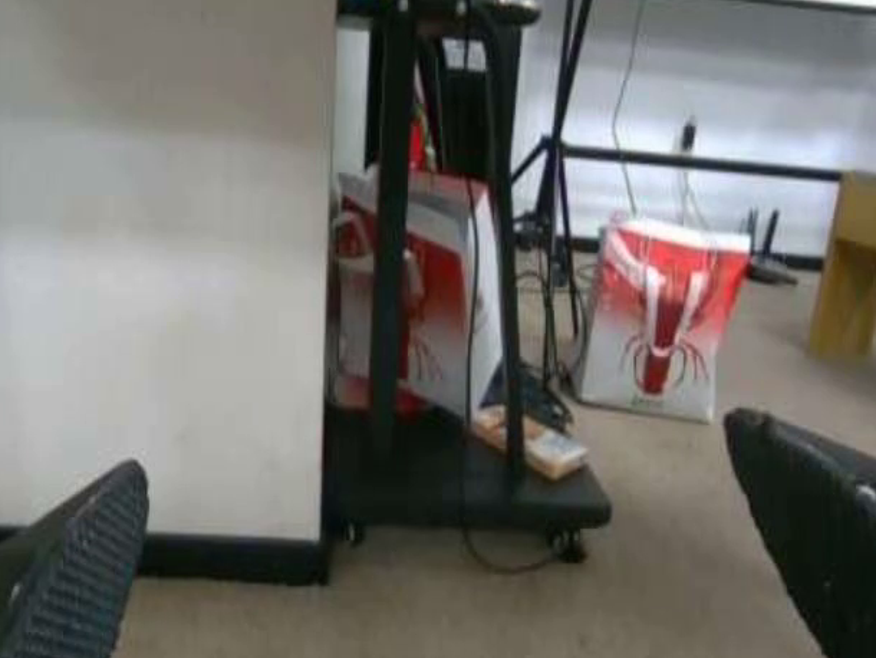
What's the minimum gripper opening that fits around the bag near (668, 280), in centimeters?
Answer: 25.9 cm
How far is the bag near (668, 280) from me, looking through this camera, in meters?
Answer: About 1.416 m from the camera.
